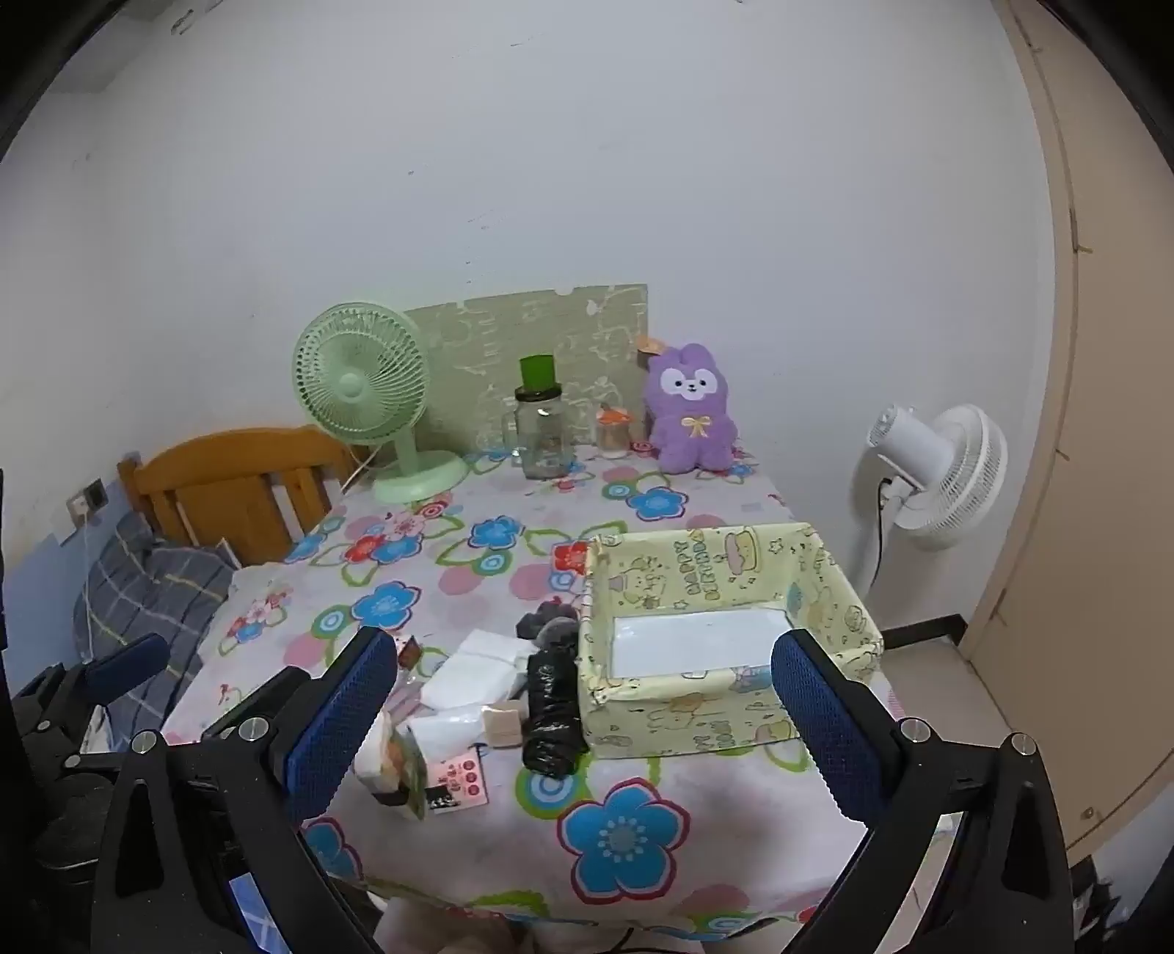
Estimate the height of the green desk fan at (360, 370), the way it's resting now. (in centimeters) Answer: 30.0 cm
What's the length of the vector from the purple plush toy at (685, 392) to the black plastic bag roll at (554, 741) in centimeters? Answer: 54.7 cm
